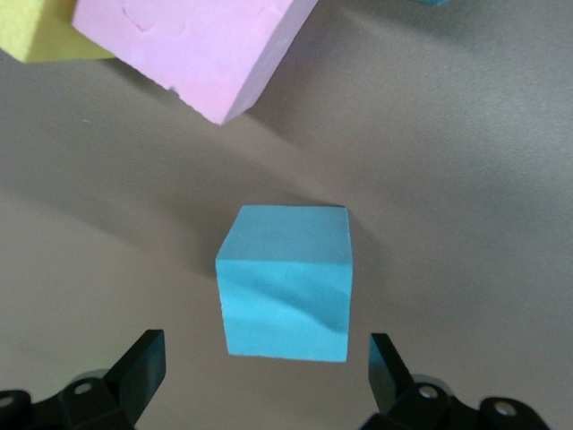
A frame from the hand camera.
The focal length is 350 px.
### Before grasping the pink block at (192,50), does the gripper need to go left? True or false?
true

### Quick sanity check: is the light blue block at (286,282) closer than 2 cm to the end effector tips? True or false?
false

